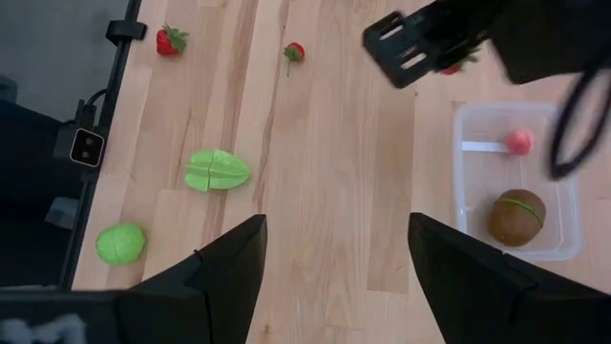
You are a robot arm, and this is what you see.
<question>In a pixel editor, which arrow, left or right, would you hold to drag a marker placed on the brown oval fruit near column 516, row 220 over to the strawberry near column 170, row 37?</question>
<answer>left</answer>
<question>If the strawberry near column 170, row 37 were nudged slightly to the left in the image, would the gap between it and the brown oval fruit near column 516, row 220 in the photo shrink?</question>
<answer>no</answer>
